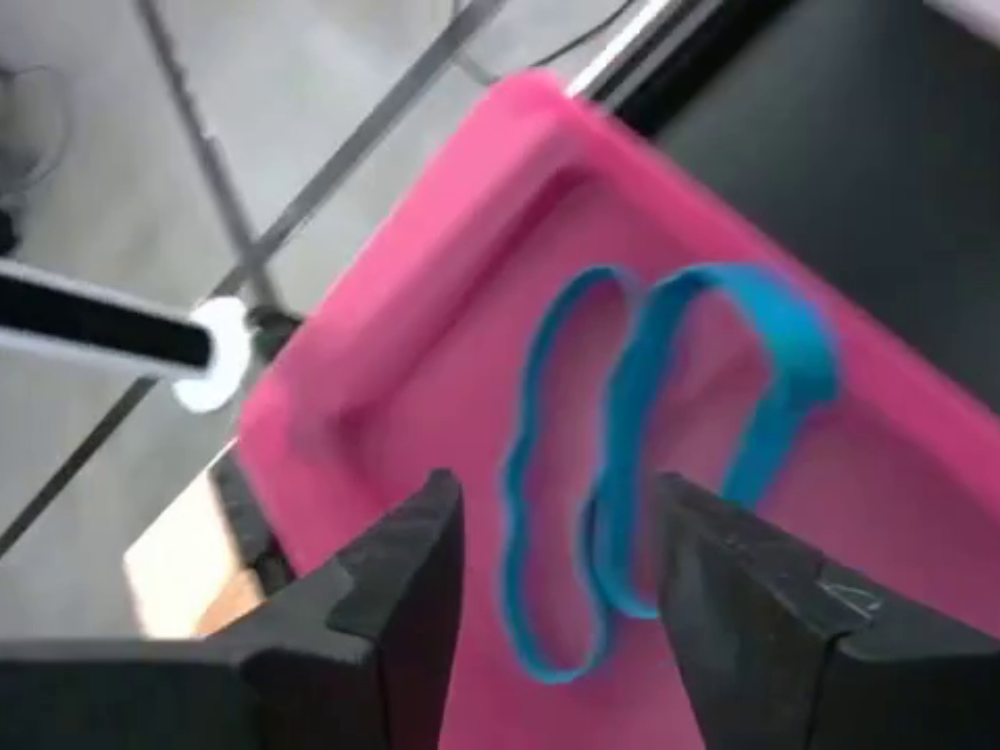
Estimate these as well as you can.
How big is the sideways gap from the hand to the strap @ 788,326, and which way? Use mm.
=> Close to 66 mm to the right.
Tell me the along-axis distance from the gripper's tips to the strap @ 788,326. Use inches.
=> Approximately 2.9 in.
